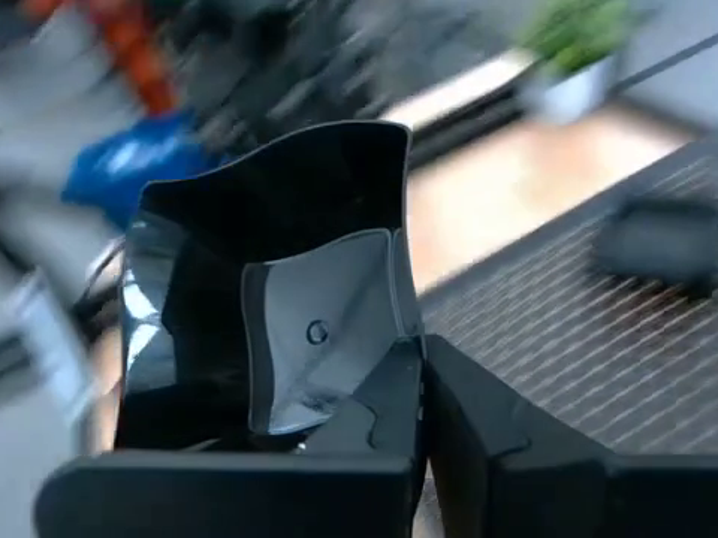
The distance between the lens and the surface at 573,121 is 0.634 m.
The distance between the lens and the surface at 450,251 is 0.529 m.
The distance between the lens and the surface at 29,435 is 0.510 m.
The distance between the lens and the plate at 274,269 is 0.150 m.
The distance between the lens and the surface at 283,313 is 0.149 m.
